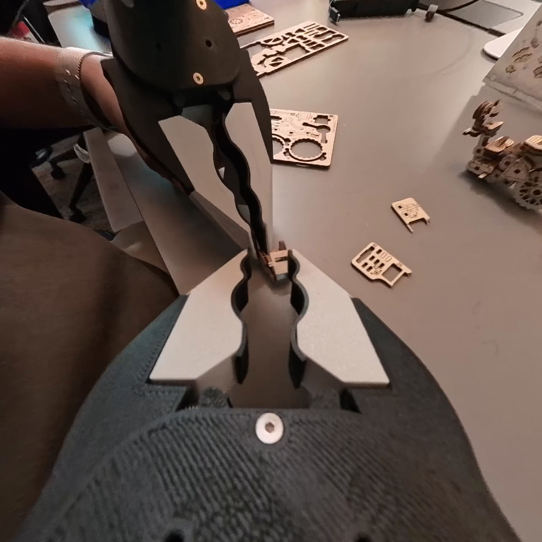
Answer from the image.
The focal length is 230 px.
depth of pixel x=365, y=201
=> 8.4 in
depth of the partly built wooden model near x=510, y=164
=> 7.6 in
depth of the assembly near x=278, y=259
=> 6.7 in
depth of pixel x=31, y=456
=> 3.7 in
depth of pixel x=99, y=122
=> 7.6 in
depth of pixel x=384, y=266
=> 7.0 in
